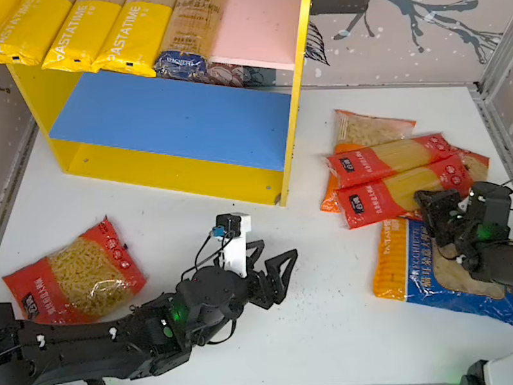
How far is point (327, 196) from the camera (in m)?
1.002
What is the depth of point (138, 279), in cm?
87.9
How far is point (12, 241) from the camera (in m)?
0.979
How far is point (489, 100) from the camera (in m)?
1.278
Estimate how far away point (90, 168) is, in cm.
107.8
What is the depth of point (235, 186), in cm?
102.3
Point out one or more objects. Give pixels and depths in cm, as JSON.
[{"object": "blue spaghetti bag", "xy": [201, 11], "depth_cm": 75.0}, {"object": "red macaroni bag", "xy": [82, 281], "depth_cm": 86.3}, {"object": "orange macaroni bag", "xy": [352, 130], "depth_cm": 108.8}, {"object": "yellow pink blue shelf", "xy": [229, 130], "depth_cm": 96.1}]
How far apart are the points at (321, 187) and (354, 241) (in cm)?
14.2
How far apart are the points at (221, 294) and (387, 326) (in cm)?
41.7
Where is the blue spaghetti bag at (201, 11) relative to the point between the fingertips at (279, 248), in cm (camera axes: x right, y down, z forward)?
-12.8, -38.8, -3.2
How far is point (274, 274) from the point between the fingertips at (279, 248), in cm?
9.4
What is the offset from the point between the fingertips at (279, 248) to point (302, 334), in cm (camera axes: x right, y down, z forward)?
4.7, 17.1, 6.4
